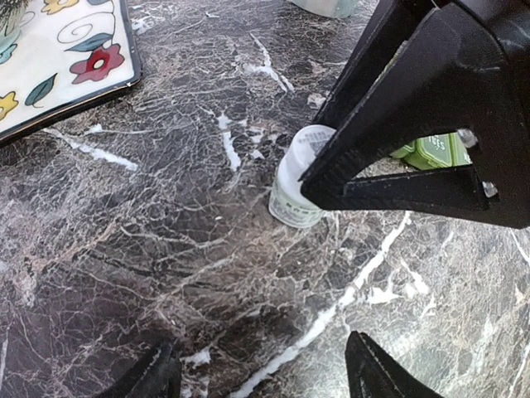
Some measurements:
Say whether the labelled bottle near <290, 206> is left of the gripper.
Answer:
no
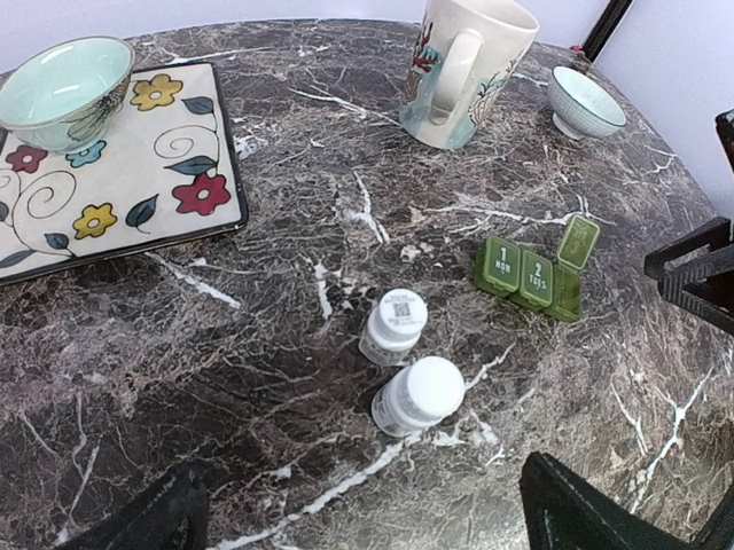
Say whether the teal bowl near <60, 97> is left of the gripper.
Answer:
yes
